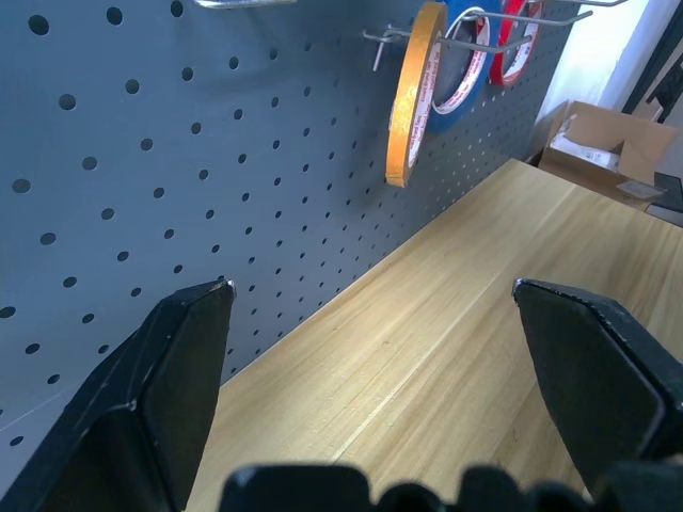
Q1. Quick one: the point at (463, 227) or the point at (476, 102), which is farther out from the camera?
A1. The point at (463, 227)

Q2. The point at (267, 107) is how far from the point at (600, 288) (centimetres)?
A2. Approx. 37.8 cm

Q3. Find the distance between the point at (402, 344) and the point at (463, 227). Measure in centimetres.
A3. Approx. 18.5 cm

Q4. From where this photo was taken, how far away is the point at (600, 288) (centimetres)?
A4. Approx. 41.8 cm

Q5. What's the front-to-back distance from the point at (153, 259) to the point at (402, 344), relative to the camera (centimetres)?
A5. Approx. 14.2 cm

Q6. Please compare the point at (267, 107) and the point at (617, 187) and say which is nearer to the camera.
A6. The point at (267, 107)

